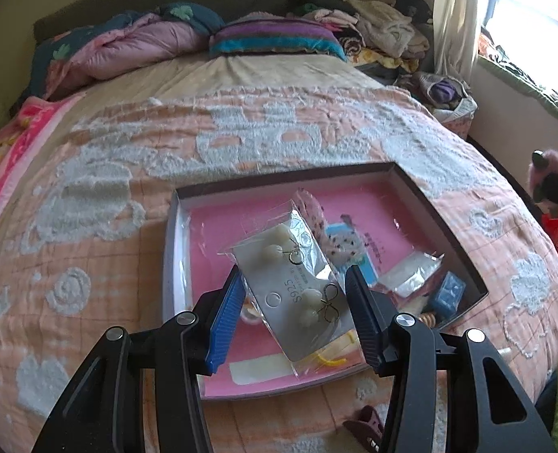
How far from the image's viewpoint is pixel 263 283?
11.2 centimetres

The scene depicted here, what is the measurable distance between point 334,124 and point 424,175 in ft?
0.68

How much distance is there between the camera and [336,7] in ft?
3.71

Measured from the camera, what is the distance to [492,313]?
206 millimetres

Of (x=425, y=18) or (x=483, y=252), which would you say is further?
(x=425, y=18)

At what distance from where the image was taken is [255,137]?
0.42 meters

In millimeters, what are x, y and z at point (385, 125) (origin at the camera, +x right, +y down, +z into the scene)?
(233, -221, 483)

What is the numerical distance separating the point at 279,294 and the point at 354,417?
15.3 cm

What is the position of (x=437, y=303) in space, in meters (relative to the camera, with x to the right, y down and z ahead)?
(0.153, 0.078, 0.200)

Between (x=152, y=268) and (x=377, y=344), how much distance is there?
0.24 meters

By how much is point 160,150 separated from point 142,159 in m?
0.04

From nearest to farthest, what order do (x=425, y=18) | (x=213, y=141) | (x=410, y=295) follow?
(x=410, y=295), (x=213, y=141), (x=425, y=18)

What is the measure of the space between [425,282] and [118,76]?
1.29 meters

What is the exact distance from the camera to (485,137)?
3.923 feet

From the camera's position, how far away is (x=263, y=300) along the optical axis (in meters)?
0.11

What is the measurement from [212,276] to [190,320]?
173mm

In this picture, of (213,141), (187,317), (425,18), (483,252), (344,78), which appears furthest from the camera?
(425,18)

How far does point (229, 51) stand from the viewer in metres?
0.83

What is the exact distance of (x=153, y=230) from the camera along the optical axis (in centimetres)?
27.7

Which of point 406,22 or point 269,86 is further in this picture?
point 406,22

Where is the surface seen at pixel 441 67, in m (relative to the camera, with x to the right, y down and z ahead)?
(1.101, -1.080, 1.175)

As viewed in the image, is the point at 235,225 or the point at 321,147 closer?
the point at 235,225

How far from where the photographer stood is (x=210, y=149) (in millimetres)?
389
